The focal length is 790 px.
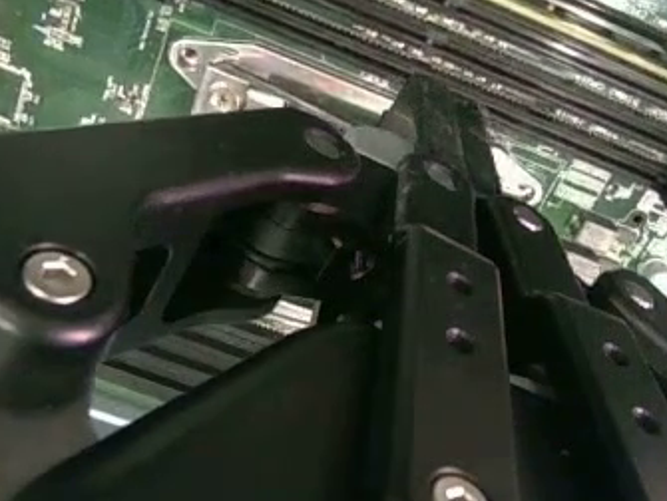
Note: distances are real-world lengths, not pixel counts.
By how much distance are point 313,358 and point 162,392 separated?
0.611ft

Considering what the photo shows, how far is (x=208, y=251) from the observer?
0.107 m

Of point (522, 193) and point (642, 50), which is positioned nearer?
point (642, 50)

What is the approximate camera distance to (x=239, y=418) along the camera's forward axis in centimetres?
7.3

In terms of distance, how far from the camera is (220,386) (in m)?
0.077

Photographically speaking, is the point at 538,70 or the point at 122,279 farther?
the point at 538,70

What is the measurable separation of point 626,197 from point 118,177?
160 millimetres

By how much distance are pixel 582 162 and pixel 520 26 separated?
0.135ft

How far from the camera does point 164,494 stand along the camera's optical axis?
6.4 centimetres

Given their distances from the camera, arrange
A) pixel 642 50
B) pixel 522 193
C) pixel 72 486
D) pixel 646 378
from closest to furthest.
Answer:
pixel 72 486
pixel 646 378
pixel 642 50
pixel 522 193

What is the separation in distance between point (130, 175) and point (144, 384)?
0.181 meters

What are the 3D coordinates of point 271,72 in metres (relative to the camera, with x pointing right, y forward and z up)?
(-0.016, 0.198, 0.045)

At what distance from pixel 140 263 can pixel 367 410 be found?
3.2 centimetres

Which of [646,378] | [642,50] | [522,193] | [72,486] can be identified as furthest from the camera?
[522,193]

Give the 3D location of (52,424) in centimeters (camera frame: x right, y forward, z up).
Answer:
(-2.5, 7.3, -1.5)

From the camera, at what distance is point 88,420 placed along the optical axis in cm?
7.5

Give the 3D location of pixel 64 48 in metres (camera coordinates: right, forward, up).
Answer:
(-0.069, 0.203, 0.052)

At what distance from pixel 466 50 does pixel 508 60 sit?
0.011 metres

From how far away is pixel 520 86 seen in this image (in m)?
0.193

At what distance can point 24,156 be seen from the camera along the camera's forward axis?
0.083 meters

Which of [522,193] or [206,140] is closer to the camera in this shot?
[206,140]

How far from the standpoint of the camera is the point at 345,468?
73 mm

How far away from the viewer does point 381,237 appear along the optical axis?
110 mm
